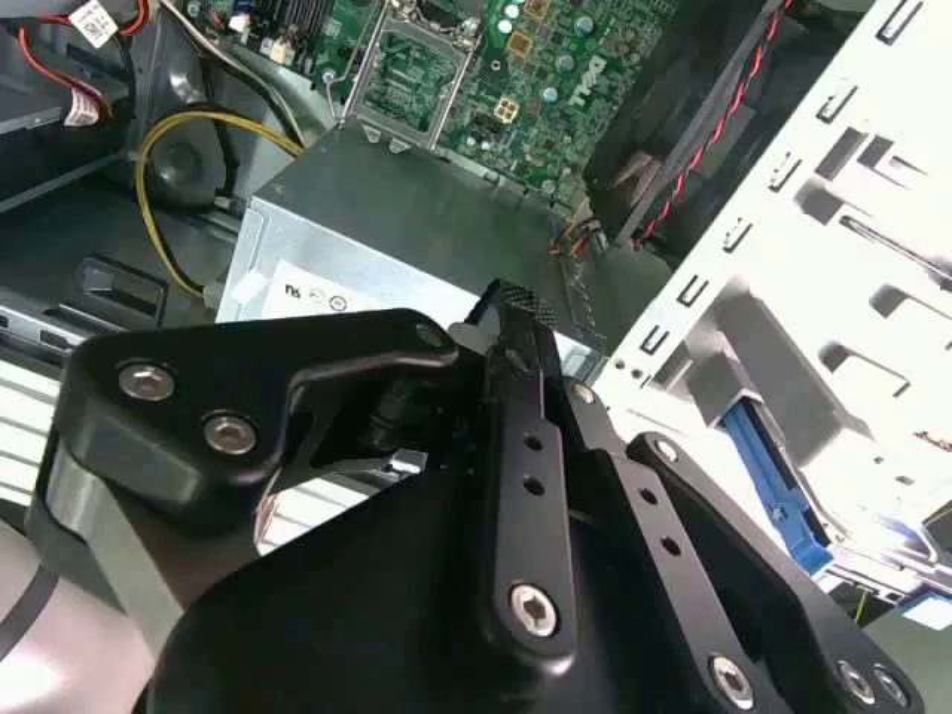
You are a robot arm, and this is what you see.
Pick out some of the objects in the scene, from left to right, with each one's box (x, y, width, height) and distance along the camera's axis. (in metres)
yellow cable: [135, 110, 168, 188]; 0.291 m
green circuit board: [186, 0, 195, 100]; 0.295 m
silver metal power supply: [217, 131, 451, 245]; 0.218 m
green circuit board: [284, 0, 394, 210]; 0.305 m

